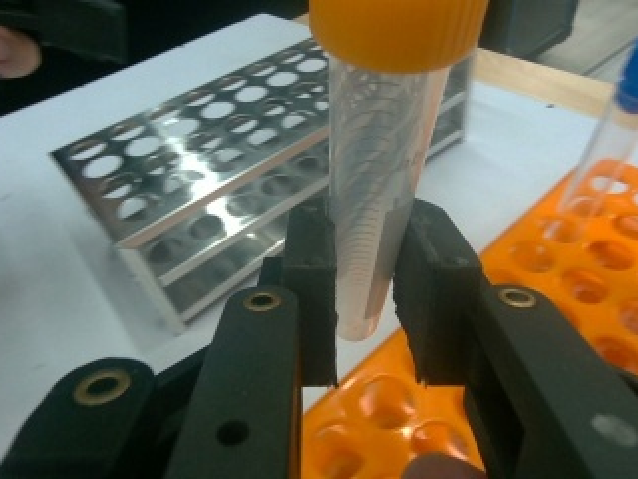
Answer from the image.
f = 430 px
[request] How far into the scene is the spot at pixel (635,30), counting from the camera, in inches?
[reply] approximately 75.2 in
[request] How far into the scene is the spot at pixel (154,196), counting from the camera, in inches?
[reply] approximately 8.0 in
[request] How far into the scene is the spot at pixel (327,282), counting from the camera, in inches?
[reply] approximately 3.1 in
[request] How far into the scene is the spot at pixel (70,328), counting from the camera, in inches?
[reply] approximately 9.8 in
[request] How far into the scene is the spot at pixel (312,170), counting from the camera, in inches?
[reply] approximately 9.9 in
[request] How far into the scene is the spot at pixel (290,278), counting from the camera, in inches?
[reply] approximately 3.1 in
